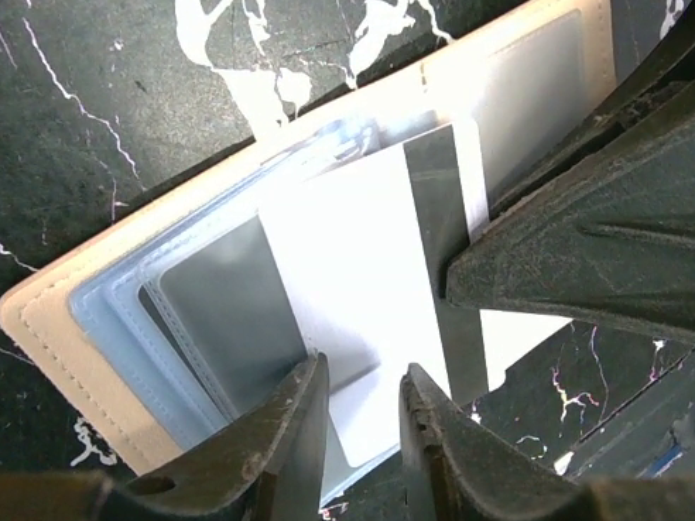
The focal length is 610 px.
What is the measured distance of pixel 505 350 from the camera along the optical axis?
186 mm

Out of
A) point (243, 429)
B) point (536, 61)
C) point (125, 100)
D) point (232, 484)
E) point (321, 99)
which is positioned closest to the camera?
point (232, 484)

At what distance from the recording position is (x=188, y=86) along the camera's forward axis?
0.400ft

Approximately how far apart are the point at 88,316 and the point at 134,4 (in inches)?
2.32

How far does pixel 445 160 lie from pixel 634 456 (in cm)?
21.9

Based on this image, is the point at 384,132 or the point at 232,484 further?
the point at 384,132

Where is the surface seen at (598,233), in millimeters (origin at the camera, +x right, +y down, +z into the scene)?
(57, -6, 138)

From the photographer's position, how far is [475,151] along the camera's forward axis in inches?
6.02

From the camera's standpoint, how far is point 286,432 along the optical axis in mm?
94

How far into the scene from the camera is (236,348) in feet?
0.454

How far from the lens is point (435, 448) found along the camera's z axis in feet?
0.288

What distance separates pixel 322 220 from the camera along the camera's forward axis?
13.7 cm

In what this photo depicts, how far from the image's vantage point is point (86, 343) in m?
0.123

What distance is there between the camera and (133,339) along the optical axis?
0.417 feet

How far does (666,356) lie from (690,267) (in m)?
0.148

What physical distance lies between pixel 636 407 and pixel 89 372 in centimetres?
24.0

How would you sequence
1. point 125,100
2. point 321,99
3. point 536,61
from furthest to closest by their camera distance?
point 536,61, point 321,99, point 125,100

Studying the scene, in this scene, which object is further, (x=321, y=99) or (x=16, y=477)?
(x=321, y=99)

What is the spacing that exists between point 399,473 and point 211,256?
110 mm

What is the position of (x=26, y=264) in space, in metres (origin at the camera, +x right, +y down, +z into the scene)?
(-0.061, 0.001, 0.118)

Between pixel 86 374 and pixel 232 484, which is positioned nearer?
pixel 232 484

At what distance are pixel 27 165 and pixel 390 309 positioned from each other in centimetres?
8.5

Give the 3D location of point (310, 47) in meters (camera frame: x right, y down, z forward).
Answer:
(-0.008, -0.045, 0.132)
